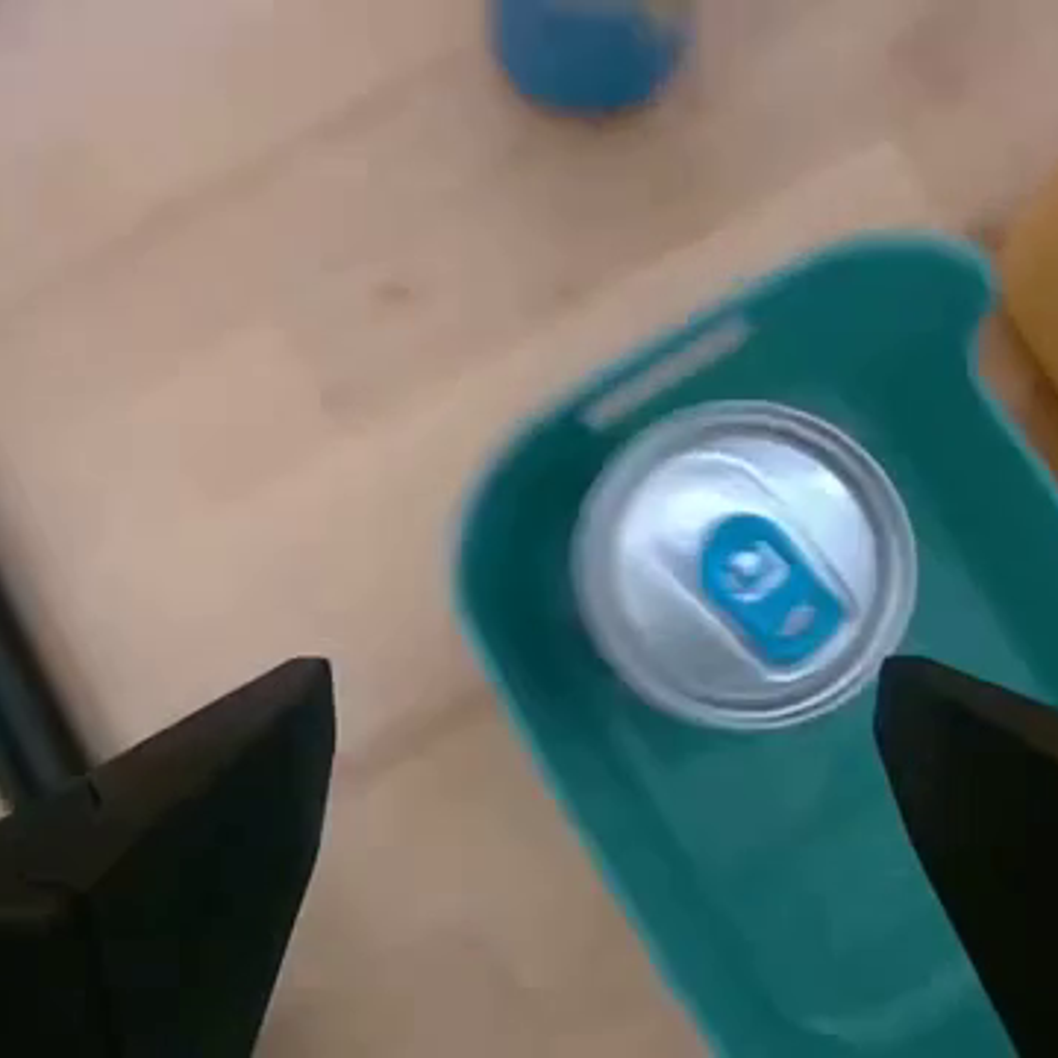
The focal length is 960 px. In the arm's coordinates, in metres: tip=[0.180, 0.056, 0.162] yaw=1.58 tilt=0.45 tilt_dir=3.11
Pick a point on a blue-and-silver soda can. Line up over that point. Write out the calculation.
Blue-and-silver soda can: pixel (747, 562)
Spot straight below the gripper: (546, 665)
Gap right in the image ≈ 0.026 m
Gap up in the image ≈ 0.020 m
Image right, in the arm's axes = (cos(yaw), sin(yaw)) = (cos(1.58), sin(1.58)) = (-0.009, 1.000)
Image up, in the arm's axes = (-sin(yaw), cos(yaw)) = (-1.000, -0.009)
Move = gap right × image right + gap up × image up = 0.026 × (-0.009, 1.000) + 0.020 × (-1.000, -0.009) = (-0.020, 0.026) m
Goal = tip + move = (0.180, 0.056) + (-0.020, 0.026) = (0.160, 0.082) m
Distance to move = √((-0.020)² + 0.026²) = 0.033 m
Lined up before moving (within 0.02 m)? 0.033 ≥ 0.02, so no
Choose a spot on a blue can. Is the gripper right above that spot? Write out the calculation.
Blue can: pixel (589, 54)
Spot straight below the gripper: (546, 665)
Gap right in the image ≈ 0.012 m
Gap up in the image ≈ 0.170 m
Image right, in the arm's axes = (cos(yaw), sin(yaw)) = (cos(1.58), sin(1.58)) = (-0.009, 1.000)
Image up, in the arm's axes = (-sin(yaw), cos(yaw)) = (-1.000, -0.009)
Move = gap right × image right + gap up × image up = 0.012 × (-0.009, 1.000) + 0.170 × (-1.000, -0.009) = (-0.170, 0.010) m
Goal = tip + move = (0.180, 0.056) + (-0.170, 0.010) = (0.010, 0.066) m
Distance to move = √((-0.170)² + 0.010²) = 0.170 m
Lined up (within 0.02 m)? 0.170 ≥ 0.02, so no
